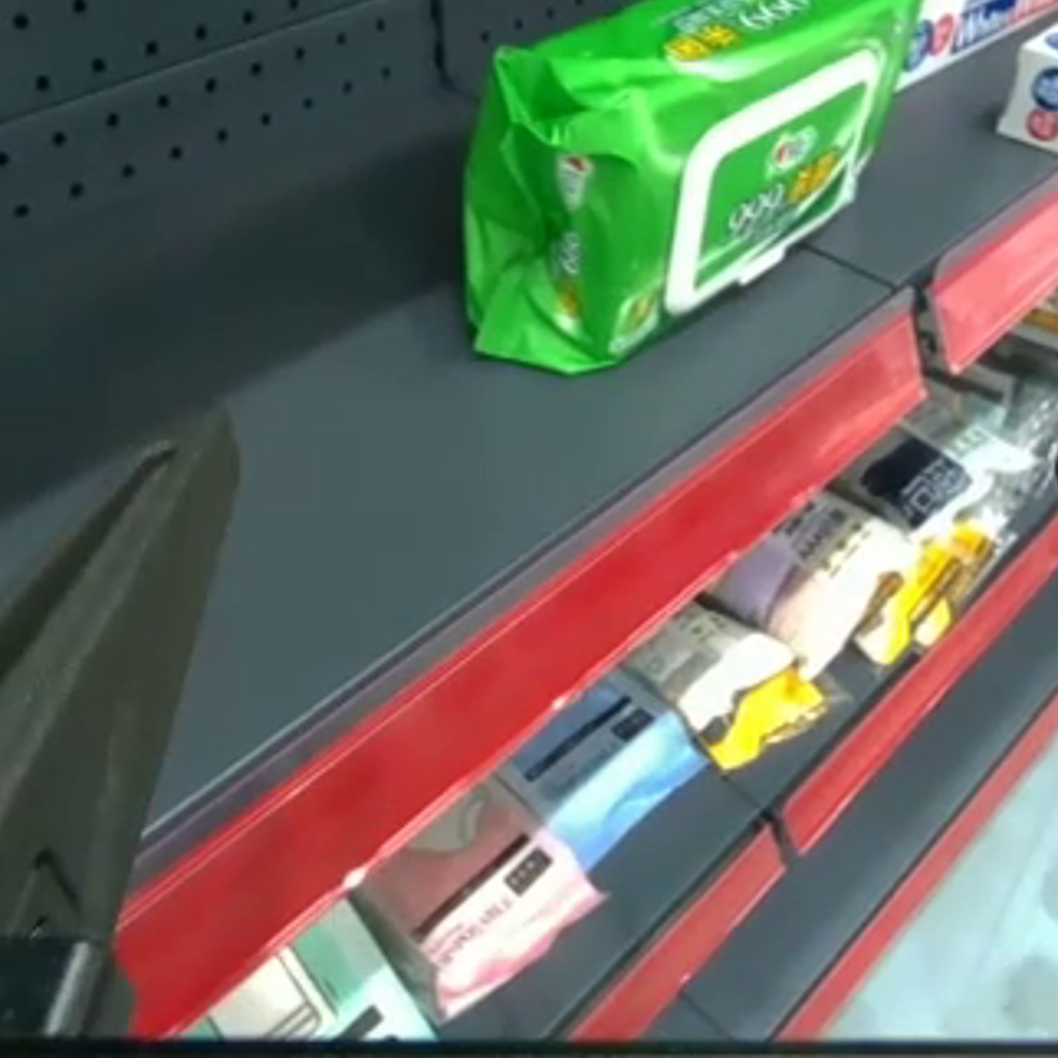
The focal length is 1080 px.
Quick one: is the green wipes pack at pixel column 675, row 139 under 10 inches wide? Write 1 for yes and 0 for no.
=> 1
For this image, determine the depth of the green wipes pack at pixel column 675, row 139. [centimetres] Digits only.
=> 34.7
